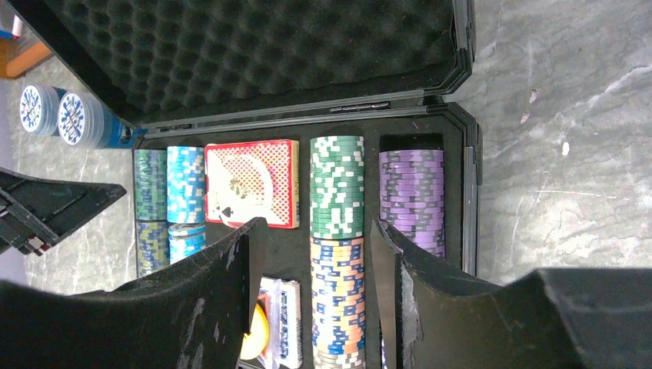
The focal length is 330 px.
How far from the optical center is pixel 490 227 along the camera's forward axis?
0.772 feet

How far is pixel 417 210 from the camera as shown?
0.631 ft

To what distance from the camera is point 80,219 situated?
13.07 inches

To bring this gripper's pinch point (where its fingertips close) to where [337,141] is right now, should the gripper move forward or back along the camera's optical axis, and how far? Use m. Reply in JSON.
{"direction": "forward", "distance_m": 0.067}

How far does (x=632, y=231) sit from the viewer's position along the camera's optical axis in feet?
0.651

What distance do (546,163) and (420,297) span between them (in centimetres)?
20.0

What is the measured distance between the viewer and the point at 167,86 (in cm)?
30.1

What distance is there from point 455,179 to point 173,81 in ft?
0.823

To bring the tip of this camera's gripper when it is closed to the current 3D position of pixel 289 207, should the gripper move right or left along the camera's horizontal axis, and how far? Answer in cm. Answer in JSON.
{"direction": "left", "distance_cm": 2.5}

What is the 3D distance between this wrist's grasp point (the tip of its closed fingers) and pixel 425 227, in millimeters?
74

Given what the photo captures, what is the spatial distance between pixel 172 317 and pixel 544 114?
24.0cm

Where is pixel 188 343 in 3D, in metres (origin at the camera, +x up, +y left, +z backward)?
(-0.033, 0.030, -0.068)

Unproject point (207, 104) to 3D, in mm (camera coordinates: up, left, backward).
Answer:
(69, 110, -294)

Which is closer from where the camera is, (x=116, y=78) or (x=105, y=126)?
(x=116, y=78)

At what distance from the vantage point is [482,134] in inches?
9.26

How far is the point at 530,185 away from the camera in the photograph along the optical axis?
0.223 m

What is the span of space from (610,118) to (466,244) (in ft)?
0.386

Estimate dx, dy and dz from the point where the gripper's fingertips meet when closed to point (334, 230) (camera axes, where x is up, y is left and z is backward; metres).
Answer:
(-0.012, -0.007, -0.068)

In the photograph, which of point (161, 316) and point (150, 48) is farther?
point (150, 48)

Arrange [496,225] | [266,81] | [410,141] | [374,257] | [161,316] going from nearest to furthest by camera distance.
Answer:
1. [161,316]
2. [374,257]
3. [410,141]
4. [496,225]
5. [266,81]

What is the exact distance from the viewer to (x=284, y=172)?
24.6 centimetres

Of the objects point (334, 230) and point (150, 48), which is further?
point (150, 48)

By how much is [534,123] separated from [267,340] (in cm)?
24.4

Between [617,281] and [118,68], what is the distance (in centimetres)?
37.4

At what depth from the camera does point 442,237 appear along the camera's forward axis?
19.8 cm

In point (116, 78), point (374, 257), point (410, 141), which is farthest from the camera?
point (116, 78)

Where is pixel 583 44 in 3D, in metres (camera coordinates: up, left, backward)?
(0.086, -0.157, -0.206)
